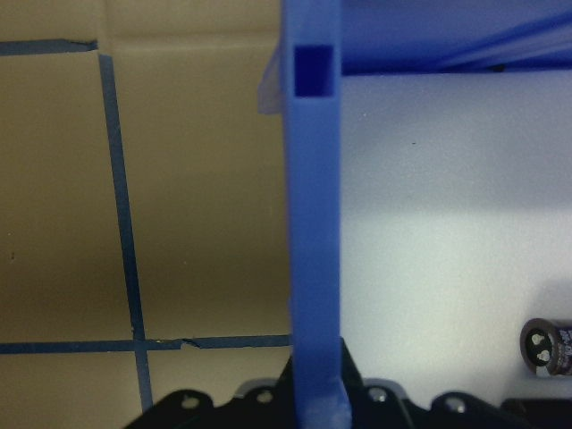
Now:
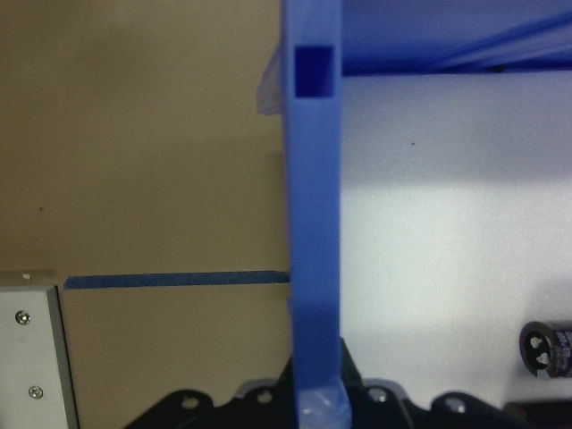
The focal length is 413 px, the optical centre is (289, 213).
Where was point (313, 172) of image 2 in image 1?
moved
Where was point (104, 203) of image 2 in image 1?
out of view
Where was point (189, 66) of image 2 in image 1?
out of view
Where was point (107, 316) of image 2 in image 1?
out of view
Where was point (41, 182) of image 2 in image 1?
out of view
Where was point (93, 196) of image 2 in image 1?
out of view
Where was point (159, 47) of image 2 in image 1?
out of view
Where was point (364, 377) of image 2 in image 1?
on the gripper
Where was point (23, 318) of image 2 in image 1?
out of view
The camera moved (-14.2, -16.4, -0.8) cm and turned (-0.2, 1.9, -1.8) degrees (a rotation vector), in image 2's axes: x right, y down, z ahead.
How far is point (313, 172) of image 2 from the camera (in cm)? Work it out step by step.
Match in image 1: it moved, so can't triangulate
Depth by eye ≈ 9.1 cm
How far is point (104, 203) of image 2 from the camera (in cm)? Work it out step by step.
Match in image 1: out of view, so can't triangulate
Depth by eye ≈ 29.9 cm
